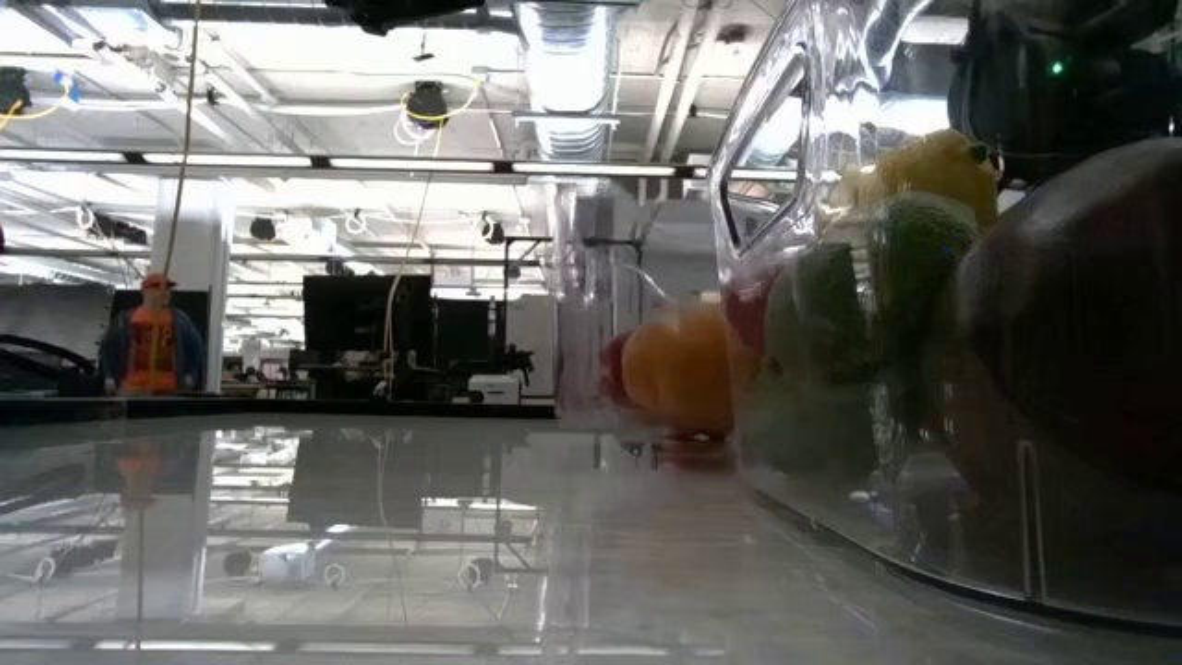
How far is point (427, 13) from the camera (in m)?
0.434
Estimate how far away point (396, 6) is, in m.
0.431
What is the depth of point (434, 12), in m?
0.433
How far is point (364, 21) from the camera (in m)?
0.445
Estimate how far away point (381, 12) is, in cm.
44.4
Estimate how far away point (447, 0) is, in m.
0.430
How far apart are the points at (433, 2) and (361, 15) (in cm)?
5.8
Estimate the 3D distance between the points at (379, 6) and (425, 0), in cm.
3.4
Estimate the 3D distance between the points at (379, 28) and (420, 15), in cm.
4.1
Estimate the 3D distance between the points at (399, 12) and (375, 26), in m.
0.031
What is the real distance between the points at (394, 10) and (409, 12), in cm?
1.1
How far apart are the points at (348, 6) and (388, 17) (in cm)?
3.6
